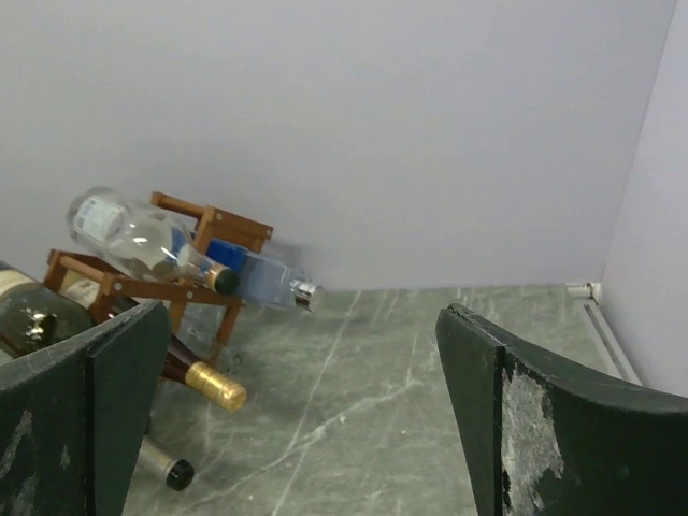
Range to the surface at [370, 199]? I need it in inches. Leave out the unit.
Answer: 27.7
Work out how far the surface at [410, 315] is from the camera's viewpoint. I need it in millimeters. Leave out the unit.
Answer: 731
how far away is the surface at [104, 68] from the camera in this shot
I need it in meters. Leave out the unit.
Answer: 0.621
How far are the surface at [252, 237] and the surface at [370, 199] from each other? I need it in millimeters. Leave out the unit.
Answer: 186
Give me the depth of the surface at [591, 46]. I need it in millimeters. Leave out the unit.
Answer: 567
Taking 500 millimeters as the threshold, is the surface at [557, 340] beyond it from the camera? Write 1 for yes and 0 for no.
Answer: 1
